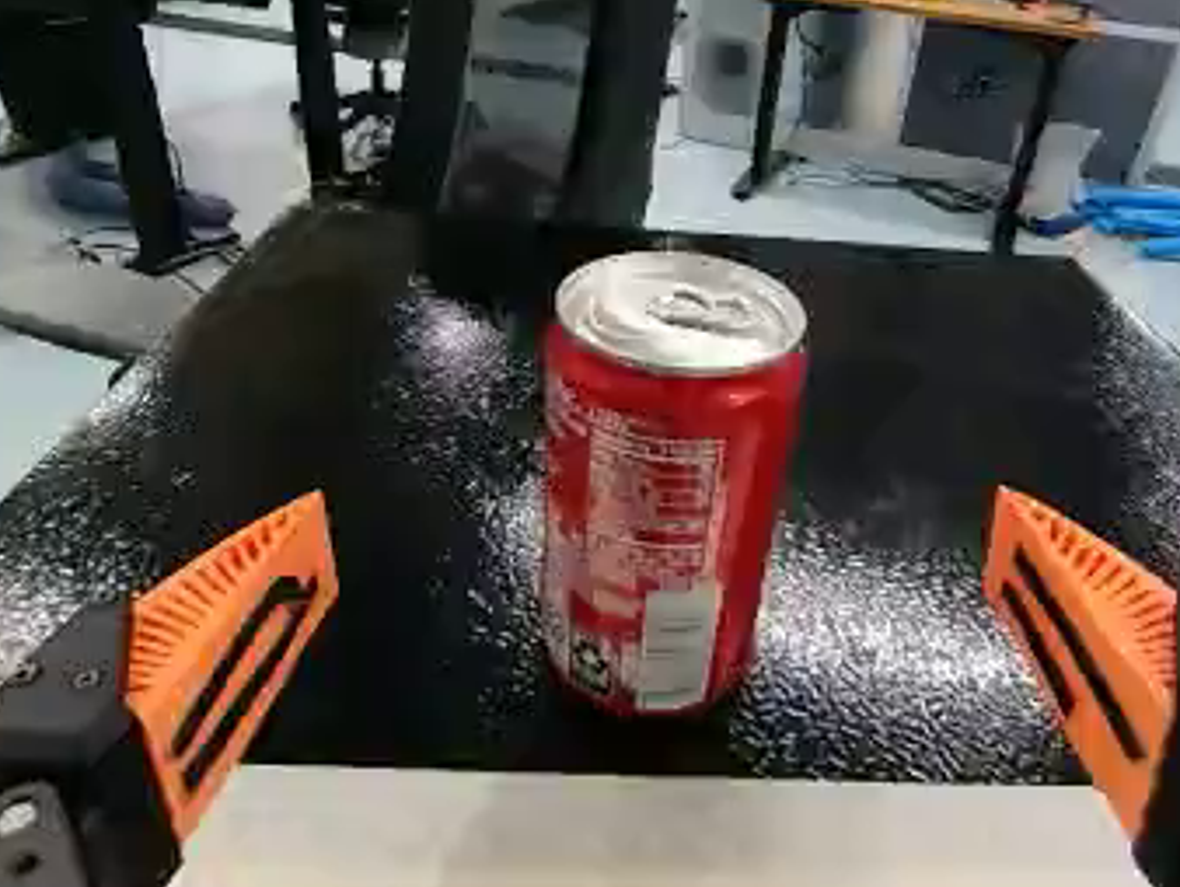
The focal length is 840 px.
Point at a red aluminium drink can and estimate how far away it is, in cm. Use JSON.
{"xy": [675, 543], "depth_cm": 18.7}
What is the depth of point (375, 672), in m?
0.217
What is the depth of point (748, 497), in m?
0.188
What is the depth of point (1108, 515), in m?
0.297
